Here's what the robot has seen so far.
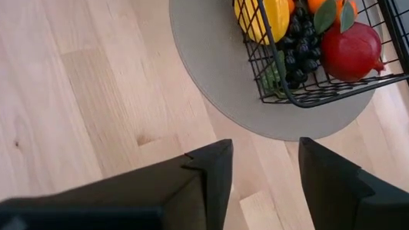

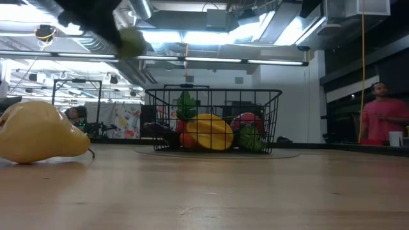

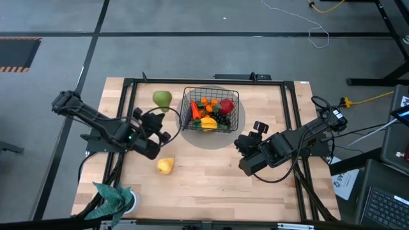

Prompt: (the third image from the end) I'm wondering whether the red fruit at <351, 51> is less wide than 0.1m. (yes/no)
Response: Yes.

